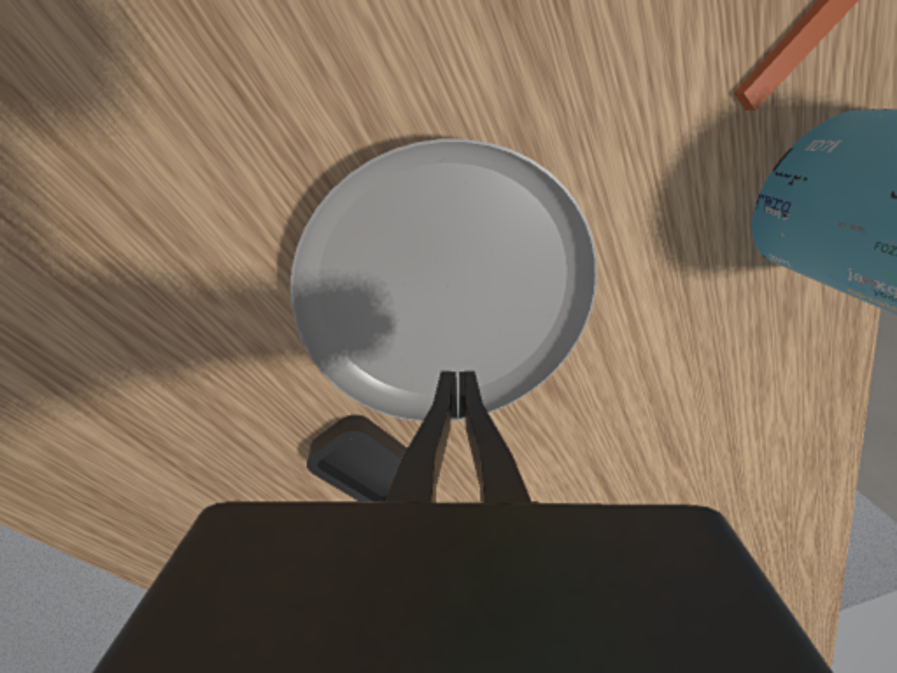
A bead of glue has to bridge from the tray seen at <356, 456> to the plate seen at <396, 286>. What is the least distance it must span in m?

about 0.020 metres

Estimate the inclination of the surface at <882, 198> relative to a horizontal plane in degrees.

about 89°

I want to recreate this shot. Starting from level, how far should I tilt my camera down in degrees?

about 58°

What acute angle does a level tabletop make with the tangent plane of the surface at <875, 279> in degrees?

about 89°

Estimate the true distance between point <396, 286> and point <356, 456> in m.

about 0.119 metres

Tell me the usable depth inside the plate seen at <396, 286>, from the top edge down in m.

about 0.013 metres

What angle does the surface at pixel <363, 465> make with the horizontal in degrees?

about 0°

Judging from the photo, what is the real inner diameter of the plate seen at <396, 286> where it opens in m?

about 0.145 metres

